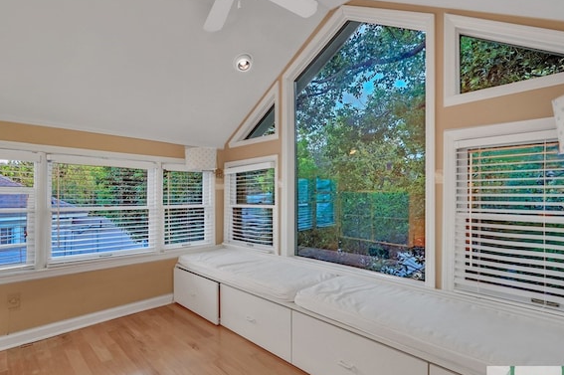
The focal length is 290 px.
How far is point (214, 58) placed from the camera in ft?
9.42

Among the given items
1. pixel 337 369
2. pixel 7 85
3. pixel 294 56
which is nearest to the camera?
pixel 337 369

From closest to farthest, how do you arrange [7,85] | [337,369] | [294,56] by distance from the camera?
[337,369] → [7,85] → [294,56]

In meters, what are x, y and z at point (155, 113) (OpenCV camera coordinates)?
(-1.40, -0.81, 3.21)

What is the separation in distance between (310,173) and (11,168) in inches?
114

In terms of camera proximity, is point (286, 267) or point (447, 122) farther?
point (286, 267)

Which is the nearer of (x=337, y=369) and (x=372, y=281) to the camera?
(x=337, y=369)

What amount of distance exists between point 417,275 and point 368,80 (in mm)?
1815

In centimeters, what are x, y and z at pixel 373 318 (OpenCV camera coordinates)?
(57, 83, 185)

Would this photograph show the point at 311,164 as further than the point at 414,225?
Yes

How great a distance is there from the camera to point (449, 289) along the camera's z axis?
7.16 feet

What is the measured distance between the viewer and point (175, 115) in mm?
3341

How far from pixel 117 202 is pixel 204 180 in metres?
1.15

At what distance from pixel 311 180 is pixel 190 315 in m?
2.03

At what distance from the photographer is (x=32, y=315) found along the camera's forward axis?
2.63 meters

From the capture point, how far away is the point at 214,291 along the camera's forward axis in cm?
295

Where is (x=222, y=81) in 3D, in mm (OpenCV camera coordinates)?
(-648, -1141, 3167)

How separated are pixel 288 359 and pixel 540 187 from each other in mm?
2103

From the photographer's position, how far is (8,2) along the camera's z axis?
6.24 ft

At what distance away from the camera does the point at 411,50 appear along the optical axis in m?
2.57

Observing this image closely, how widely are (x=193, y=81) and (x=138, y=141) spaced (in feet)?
3.36

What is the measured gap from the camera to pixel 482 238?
2097mm

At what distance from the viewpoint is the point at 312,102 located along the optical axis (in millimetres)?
3319
